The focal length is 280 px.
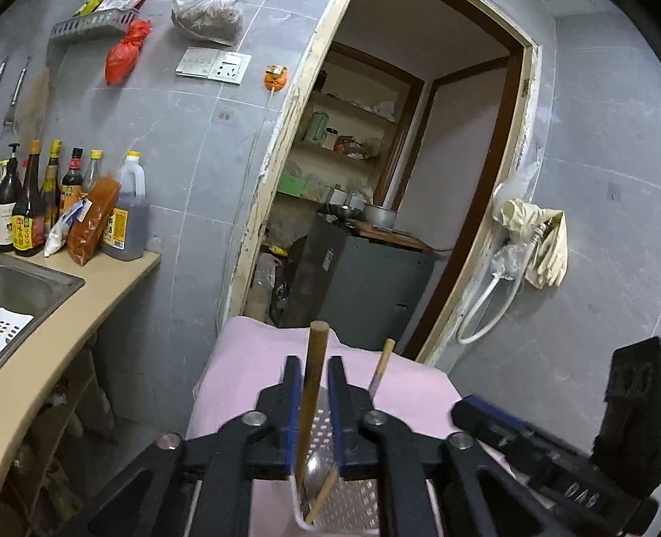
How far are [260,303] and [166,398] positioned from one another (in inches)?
36.96

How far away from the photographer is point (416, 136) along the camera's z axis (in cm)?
175.7

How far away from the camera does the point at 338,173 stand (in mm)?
2010

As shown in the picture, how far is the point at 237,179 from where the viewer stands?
0.625 m

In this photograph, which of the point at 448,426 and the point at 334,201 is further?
the point at 334,201

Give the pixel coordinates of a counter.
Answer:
[63,322]

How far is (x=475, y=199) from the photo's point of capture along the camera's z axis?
90.7cm

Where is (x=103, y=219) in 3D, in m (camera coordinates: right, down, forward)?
(-0.495, -0.122, 0.460)

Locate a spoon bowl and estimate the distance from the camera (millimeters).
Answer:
(315,470), 185 millimeters

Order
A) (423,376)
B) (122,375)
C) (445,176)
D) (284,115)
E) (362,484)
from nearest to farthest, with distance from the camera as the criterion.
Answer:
(362,484) < (423,376) < (284,115) < (122,375) < (445,176)

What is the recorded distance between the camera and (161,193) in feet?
1.913

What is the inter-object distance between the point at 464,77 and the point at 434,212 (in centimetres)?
95.8

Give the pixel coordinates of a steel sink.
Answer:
[0,295]

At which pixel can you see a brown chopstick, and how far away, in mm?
(313, 386), 113 mm

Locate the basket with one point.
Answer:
(345, 499)

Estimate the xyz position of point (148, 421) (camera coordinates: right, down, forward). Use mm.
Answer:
(-710, 587, 797)

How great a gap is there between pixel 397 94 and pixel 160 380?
2.348 meters

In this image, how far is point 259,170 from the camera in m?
0.633

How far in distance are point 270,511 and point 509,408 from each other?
0.821 metres

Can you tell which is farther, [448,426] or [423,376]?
[423,376]

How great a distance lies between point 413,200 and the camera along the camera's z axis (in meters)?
1.690

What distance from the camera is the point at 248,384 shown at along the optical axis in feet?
1.118

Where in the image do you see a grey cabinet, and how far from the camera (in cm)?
(363,277), 119.3 cm
